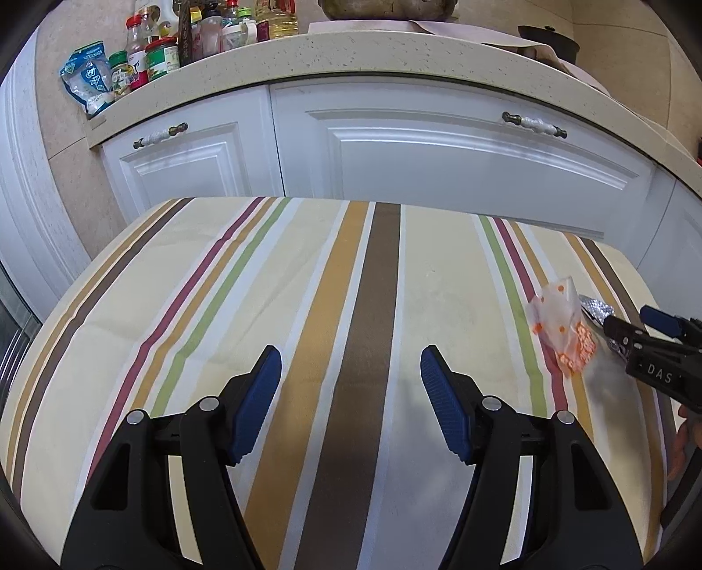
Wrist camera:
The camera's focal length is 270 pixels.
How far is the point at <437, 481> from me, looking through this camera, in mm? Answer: Its depth is about 108 mm.
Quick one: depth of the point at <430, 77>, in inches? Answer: That's 10.6 in.
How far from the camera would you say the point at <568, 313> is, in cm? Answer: The depth is 14.4 cm.
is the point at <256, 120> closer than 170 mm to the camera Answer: nope
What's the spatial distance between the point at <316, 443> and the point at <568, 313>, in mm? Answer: They're about 183 mm apart.
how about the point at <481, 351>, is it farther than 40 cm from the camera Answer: nope
